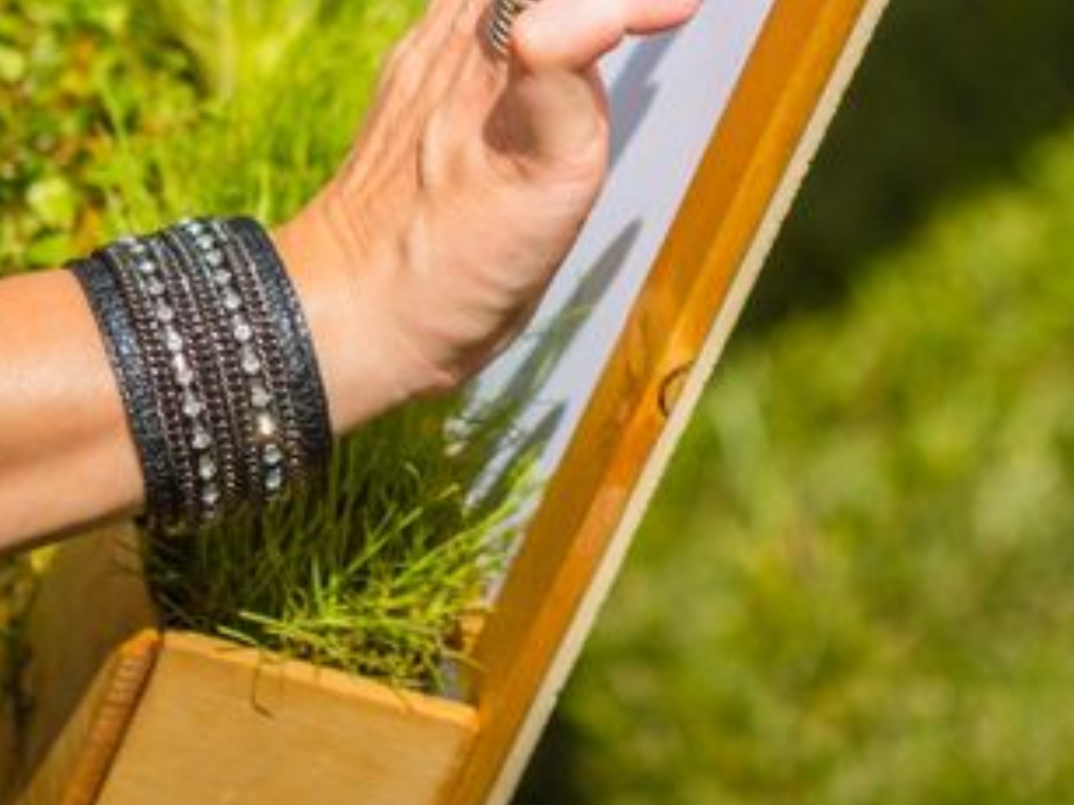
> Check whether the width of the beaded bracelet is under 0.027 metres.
No.
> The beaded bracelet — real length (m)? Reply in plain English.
A ruler laid along the beaded bracelet would read about 0.060 metres.
